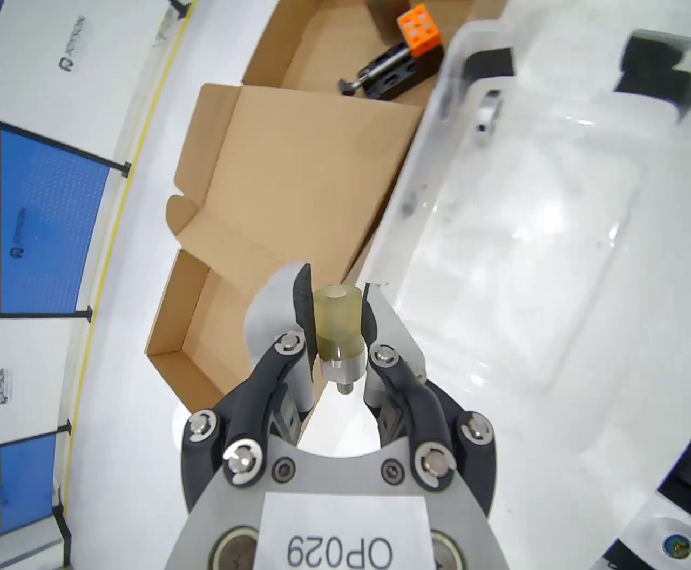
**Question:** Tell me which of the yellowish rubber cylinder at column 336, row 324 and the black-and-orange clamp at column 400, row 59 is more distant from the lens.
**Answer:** The black-and-orange clamp

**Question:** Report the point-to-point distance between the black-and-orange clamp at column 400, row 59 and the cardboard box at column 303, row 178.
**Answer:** About 0.194 m

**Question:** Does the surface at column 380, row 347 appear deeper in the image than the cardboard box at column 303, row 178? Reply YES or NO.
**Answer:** NO

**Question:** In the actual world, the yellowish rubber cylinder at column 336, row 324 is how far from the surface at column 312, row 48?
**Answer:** About 0.507 m

